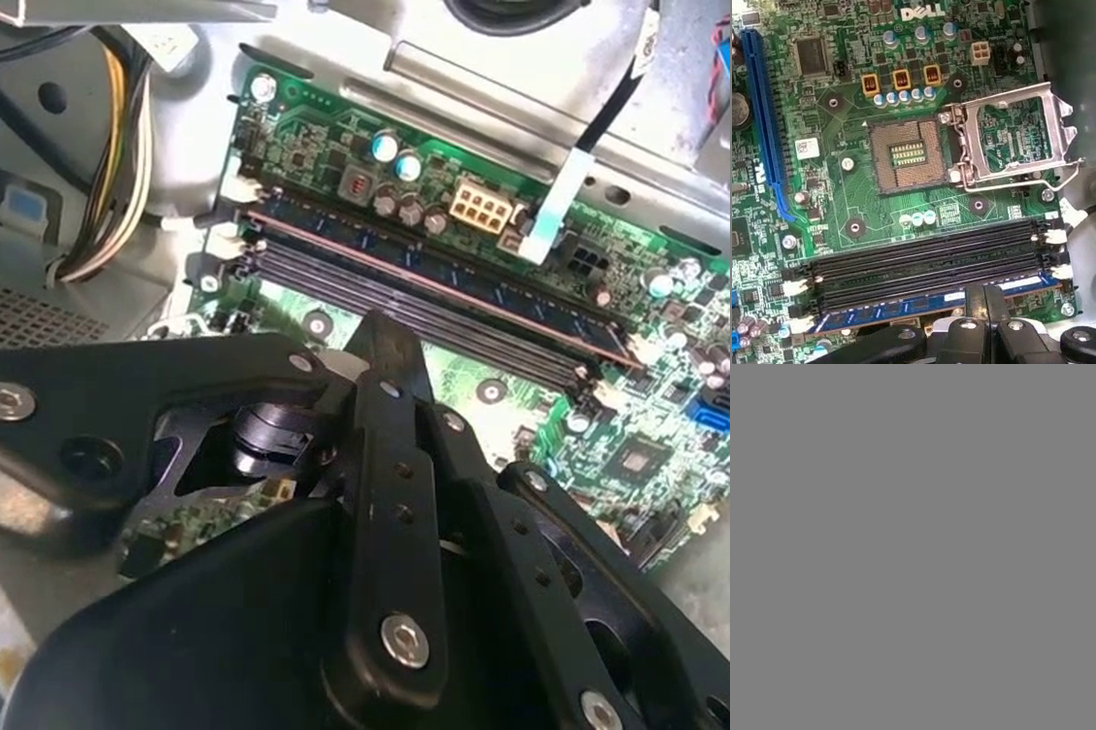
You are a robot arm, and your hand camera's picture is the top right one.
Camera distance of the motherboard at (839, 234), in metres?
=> 0.228 metres
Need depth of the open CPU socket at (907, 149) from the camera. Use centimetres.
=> 23.1 centimetres
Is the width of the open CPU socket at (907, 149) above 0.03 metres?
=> yep
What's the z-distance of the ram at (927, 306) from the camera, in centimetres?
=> 20.9 centimetres
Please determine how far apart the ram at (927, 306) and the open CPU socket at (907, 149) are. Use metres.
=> 0.091 metres
